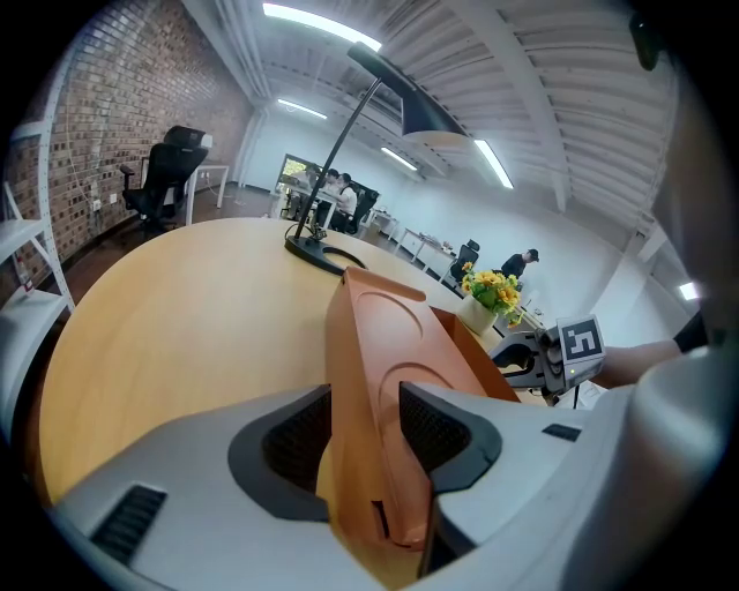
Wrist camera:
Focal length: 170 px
Question: Where along the depth axis is the lid located at (377, 380), counting from the camera (m)? Leave out the unit.
Answer: 0.11

Question: How far away from the viewer does the spot at pixel (452, 157) sit (m)? Leave out the unit.
Answer: 3.38

Question: Looking at this photo, what's the depth of the spot at pixel (259, 204) (m)? Leave out the unit.
Answer: 3.02

Question: What distance separates the spot at pixel (484, 251) from the camera (m)? Leave out the unit.
Answer: 3.29

Question: If I'm looking through this camera, how far away is the spot at pixel (291, 339) (m)? Leave out the unit.
Answer: 0.18

Question: Depth of the spot at pixel (480, 193) from the viewer (m)? Leave out the unit.
Answer: 3.32

Question: In three-dimensional space, how far apart are the lid located at (377, 380) and the spot at pixel (291, 339) (m)? Leave out the unit.
Answer: 0.12

Question: I'd like the distance from the camera to the spot at pixel (348, 285). Use m. Leave out the unit.
Answer: 0.19

